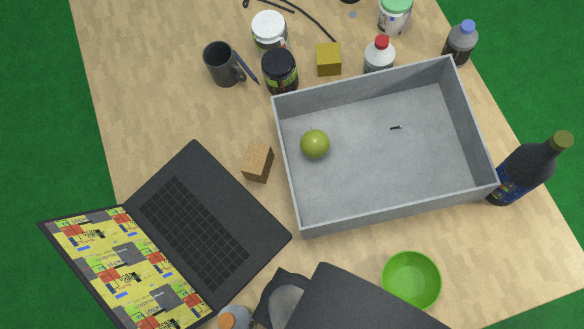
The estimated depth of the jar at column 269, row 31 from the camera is 105.1 cm.
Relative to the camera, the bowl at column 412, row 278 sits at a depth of 94.6 cm.
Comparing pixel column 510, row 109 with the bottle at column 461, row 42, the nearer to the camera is the bottle at column 461, row 42.
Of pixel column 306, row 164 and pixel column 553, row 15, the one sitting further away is pixel column 553, row 15.
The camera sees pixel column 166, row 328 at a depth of 84.5 cm.
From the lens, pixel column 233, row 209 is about 102.3 cm away.
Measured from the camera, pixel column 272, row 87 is 107.2 cm away.
